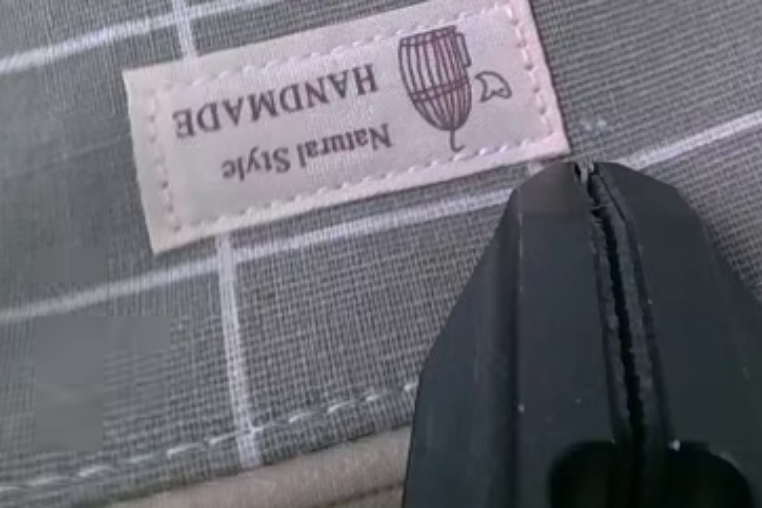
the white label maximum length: 5.3 centimeters
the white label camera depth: 10.4 centimeters
